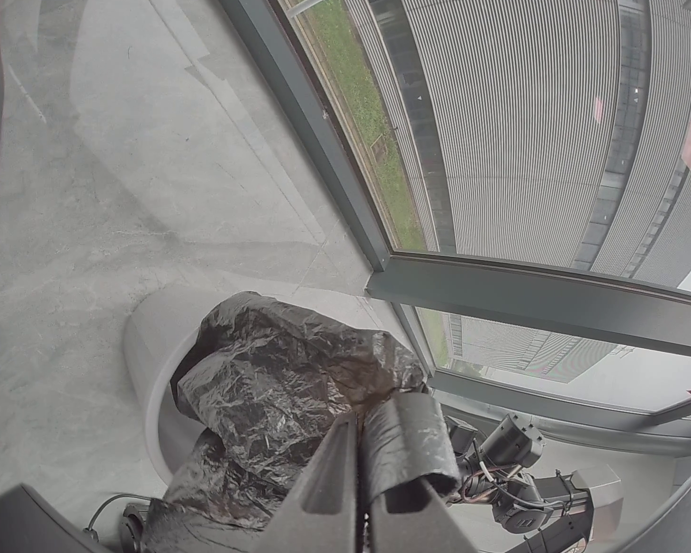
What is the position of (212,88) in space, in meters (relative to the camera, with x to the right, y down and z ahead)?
(-0.225, -0.317, 0.326)

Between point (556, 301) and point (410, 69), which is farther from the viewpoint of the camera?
point (556, 301)

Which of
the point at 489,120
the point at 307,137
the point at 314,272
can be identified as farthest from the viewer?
the point at 314,272

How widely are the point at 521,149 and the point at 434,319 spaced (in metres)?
0.979

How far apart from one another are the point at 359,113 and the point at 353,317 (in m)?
0.587

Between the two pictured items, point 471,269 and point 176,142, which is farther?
point 471,269

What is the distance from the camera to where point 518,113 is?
1.113ft

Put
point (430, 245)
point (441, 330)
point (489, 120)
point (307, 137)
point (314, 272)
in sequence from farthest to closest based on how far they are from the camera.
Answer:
point (441, 330) > point (430, 245) > point (314, 272) > point (307, 137) > point (489, 120)

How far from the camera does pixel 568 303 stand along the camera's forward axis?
0.514 metres

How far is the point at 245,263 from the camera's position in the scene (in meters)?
0.449

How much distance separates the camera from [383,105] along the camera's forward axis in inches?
17.78

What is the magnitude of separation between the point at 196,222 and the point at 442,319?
116.7 cm

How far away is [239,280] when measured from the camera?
44.4 cm

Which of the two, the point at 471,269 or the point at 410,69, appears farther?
the point at 471,269

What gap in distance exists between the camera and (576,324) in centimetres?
47.8

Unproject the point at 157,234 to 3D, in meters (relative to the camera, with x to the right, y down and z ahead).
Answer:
(-0.277, -0.065, 0.310)

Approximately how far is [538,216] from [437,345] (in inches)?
46.38

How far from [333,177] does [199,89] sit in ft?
1.121

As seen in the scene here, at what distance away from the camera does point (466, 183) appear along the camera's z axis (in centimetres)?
52.3

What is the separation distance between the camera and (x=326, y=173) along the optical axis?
56.7cm

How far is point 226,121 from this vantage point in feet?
1.195

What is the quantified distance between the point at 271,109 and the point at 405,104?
267 mm

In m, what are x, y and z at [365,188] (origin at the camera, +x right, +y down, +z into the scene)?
(0.055, -0.241, 0.658)
